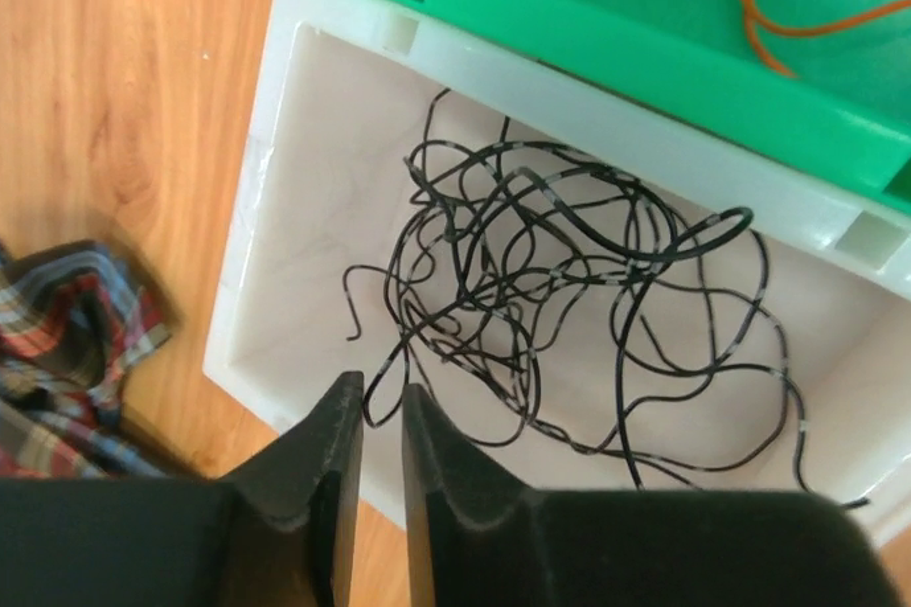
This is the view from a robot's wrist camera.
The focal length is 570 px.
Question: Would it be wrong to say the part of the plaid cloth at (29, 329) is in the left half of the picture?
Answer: no

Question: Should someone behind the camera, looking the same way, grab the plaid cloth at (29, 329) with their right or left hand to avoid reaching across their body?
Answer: left

